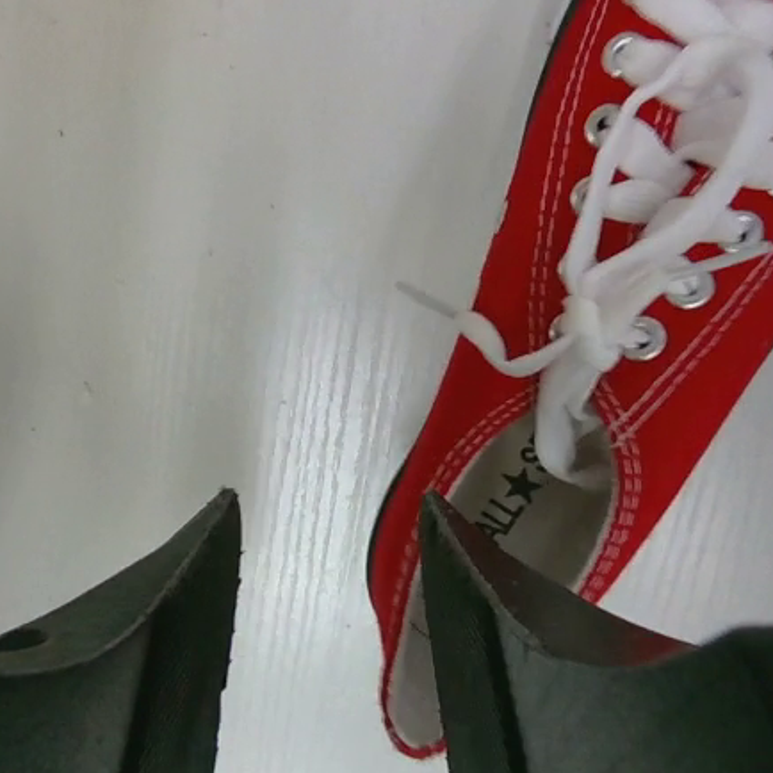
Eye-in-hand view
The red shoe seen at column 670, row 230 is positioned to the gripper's right.
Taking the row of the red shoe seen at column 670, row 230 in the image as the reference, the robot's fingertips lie below it.
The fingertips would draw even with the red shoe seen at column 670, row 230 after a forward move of 4cm.
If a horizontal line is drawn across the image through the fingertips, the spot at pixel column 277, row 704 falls below it.
